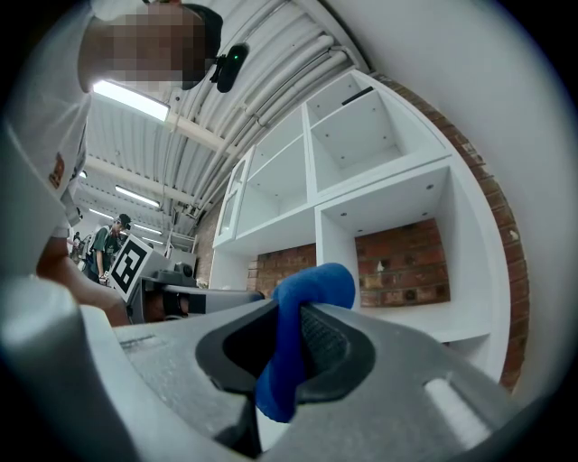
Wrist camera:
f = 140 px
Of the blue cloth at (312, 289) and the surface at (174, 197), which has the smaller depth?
The blue cloth at (312, 289)
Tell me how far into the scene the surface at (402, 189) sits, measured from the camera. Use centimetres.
20.0 centimetres
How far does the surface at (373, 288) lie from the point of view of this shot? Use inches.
16.5 inches
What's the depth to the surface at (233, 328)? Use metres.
0.058 metres
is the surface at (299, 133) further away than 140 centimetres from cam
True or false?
False
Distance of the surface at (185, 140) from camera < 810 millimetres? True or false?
False
